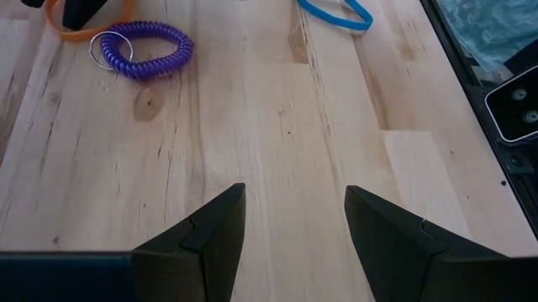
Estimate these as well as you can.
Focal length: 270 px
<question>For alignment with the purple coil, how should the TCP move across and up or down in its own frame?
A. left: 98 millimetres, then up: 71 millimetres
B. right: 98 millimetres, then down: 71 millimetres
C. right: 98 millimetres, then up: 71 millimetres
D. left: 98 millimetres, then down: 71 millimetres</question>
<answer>A</answer>
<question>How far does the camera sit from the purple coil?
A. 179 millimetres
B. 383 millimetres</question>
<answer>A</answer>
